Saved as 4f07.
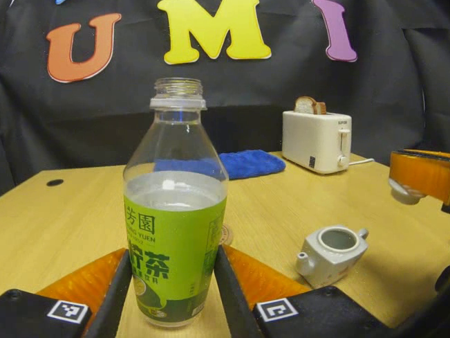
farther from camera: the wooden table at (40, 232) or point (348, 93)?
point (348, 93)

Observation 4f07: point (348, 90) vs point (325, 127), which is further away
point (348, 90)

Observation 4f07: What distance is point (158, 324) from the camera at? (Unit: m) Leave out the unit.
0.122

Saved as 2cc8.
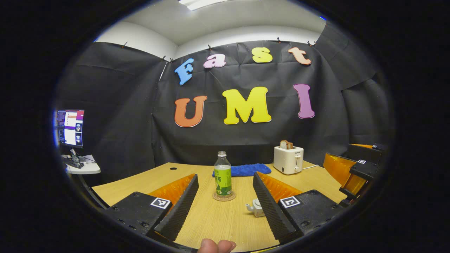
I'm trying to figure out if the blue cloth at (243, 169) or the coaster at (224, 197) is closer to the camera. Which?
coaster

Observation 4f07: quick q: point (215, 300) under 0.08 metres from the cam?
nope

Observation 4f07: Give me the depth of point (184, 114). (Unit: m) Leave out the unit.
0.107

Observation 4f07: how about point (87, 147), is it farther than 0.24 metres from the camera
yep

